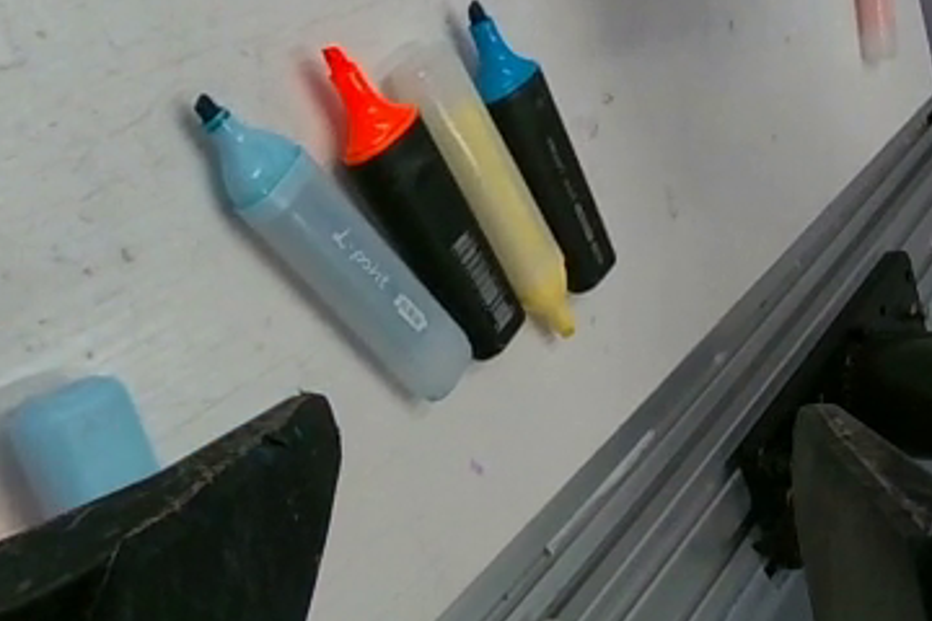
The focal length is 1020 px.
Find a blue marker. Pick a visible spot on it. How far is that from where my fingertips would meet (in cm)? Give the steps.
Where the fingertips would meet: pixel (560, 424), depth ≈ 14.9 cm
Blue marker: pixel (280, 190), depth ≈ 24.4 cm
Ahead = object depth − fingertip depth = 24.4 − 14.9 = 9.5 cm
Right of the fingertips ≈ -7.1 cm
Down from the fingertips ≈ -4.6 cm
Total distance = √(ahead² + right² + down²) = √(9.5² + (-7.1)² + (-4.6)²) = 12.7 cm
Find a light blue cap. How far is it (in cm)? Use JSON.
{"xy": [78, 435], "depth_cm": 20.1}
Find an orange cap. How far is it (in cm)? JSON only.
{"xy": [376, 120], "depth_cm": 26.9}
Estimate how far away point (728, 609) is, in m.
0.427
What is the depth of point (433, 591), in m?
0.296
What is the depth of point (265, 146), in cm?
24.3
